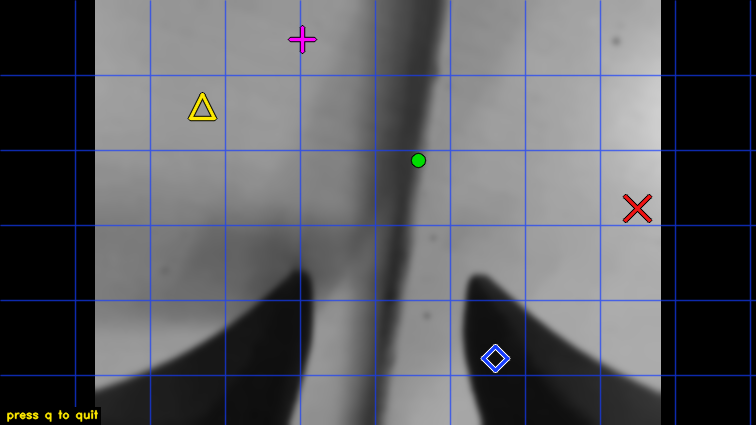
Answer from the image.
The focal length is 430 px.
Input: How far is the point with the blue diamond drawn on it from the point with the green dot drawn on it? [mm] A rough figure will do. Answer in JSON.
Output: {"answer_mm": 51}
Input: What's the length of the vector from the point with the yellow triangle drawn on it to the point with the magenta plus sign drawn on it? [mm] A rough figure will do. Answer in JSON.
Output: {"answer_mm": 25}
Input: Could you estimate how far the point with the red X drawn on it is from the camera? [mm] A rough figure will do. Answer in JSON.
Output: {"answer_mm": 154}
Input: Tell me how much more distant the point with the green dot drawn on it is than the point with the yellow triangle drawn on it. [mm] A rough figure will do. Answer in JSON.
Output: {"answer_mm": 25}
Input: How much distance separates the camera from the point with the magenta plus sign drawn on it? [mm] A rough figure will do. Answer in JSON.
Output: {"answer_mm": 90}
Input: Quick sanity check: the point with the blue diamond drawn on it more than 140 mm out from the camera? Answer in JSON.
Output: {"answer": false}
